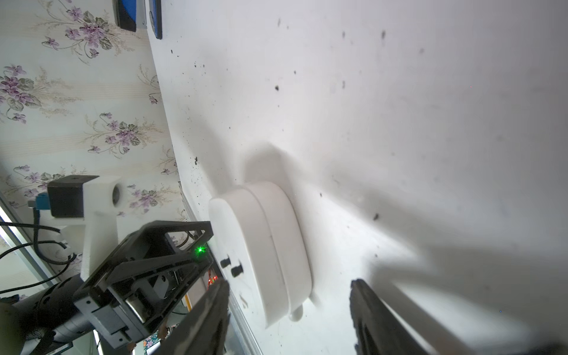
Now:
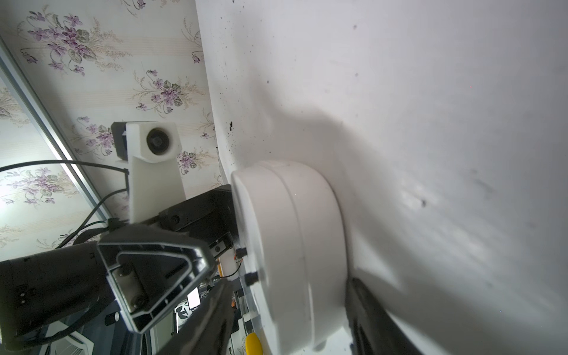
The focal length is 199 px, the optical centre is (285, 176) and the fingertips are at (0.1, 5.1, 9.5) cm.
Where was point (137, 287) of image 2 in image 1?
[141, 304]
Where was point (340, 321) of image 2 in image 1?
[307, 291]
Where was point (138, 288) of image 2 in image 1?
[142, 305]
